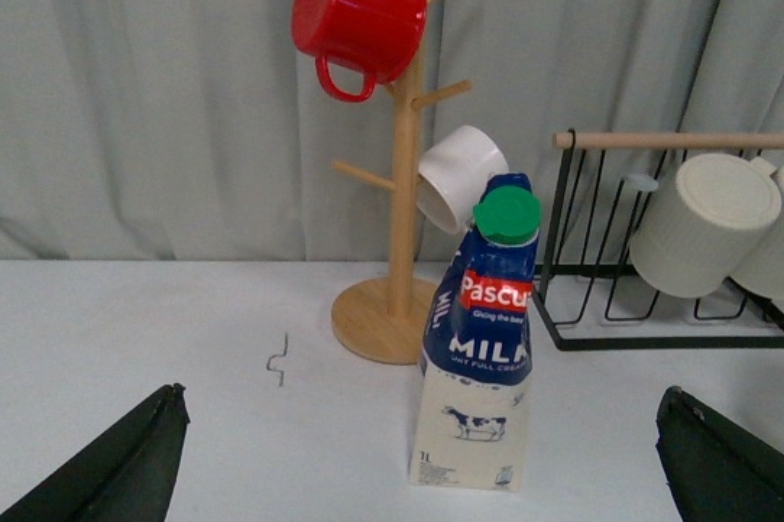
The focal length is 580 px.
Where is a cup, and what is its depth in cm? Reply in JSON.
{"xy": [356, 13], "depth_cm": 36.0}
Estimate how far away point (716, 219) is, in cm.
41.7
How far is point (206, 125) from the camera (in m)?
0.531
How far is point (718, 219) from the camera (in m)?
0.417
